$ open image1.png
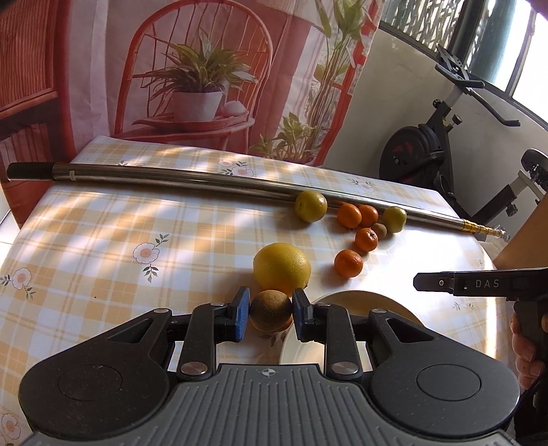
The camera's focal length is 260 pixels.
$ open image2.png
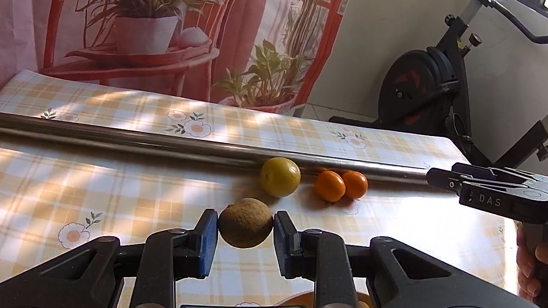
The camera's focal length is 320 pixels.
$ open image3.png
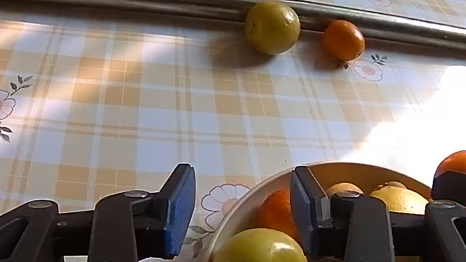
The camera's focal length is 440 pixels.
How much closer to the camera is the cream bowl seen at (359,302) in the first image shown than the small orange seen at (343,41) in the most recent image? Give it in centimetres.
12

